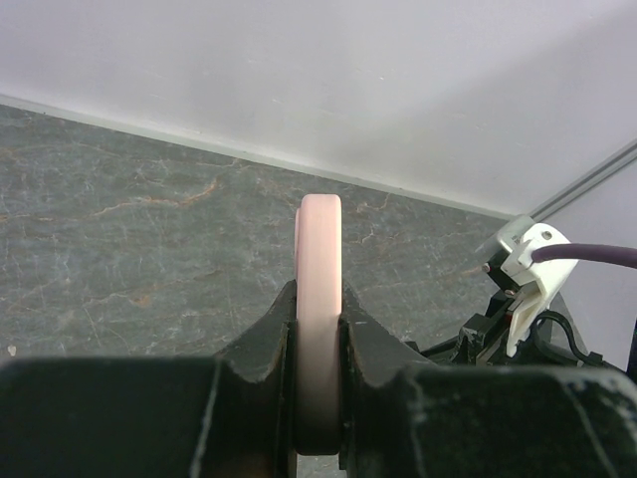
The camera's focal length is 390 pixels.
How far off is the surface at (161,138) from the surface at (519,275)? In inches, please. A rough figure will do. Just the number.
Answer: 22
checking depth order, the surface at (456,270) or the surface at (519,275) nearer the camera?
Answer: surface at (519,275)
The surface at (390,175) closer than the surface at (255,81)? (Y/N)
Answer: N.
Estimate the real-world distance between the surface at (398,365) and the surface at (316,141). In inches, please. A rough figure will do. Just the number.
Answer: 25
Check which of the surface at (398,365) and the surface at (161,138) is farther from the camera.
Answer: surface at (161,138)
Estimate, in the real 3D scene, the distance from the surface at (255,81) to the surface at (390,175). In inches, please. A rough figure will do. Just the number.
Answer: 13
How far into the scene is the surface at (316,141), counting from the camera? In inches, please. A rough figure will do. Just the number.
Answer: 27
